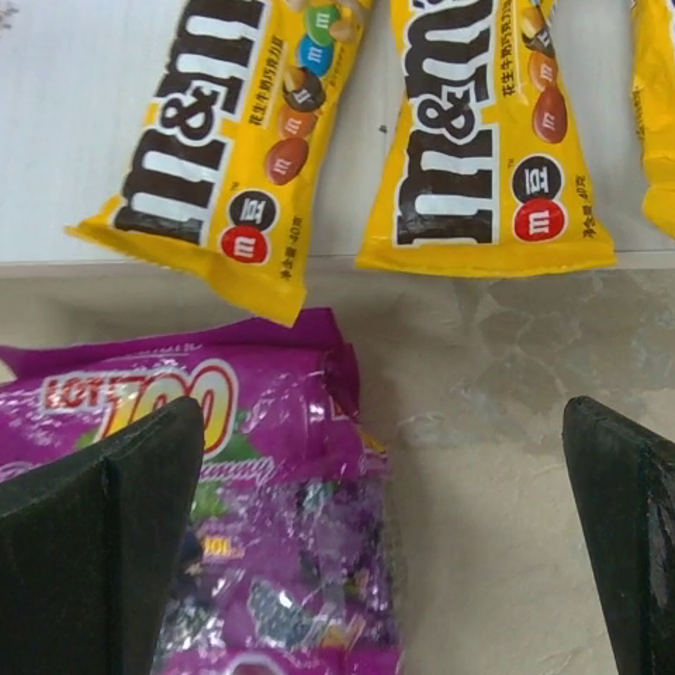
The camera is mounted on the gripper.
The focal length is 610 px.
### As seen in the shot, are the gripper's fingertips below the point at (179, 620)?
No.

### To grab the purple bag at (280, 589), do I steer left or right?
Left.

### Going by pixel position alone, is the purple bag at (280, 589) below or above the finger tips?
Below.

